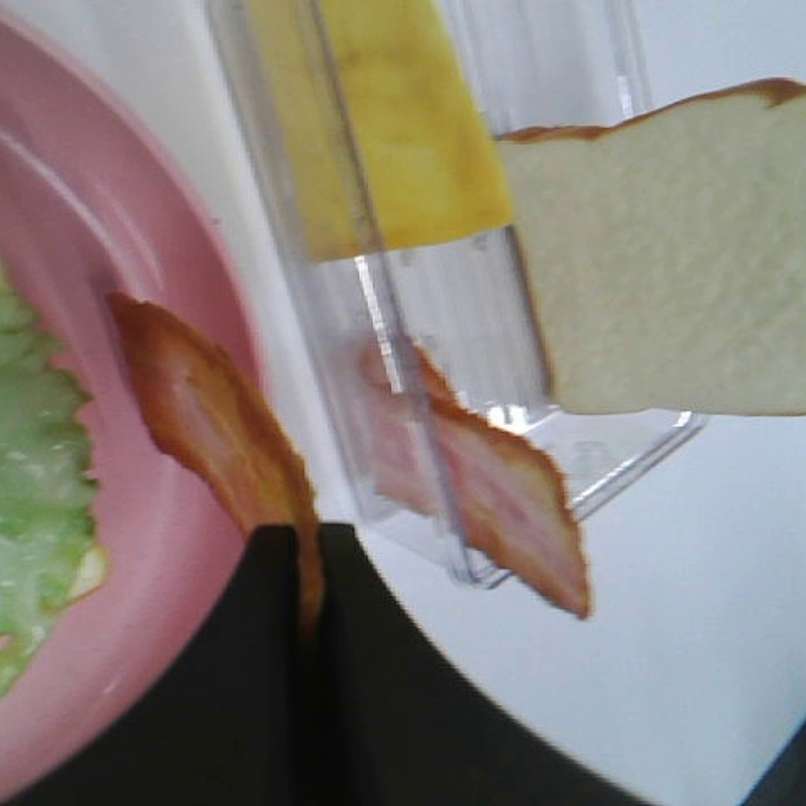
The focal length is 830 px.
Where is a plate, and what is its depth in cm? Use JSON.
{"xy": [89, 210], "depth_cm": 20.6}
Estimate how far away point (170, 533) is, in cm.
22.3
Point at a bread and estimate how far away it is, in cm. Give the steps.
Position in the image: (679, 227)
Edges: (668, 108), (668, 407)
Span in the image = 407 - 108 = 299 px
Actual span ~ 9.9 cm
Depth = focal length * actual span / span in the image = 830 * 9.9 / 299 = 27.5 cm
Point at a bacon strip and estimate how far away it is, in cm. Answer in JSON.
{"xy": [507, 486], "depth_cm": 19.8}
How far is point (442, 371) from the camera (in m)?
0.295
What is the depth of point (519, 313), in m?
0.316
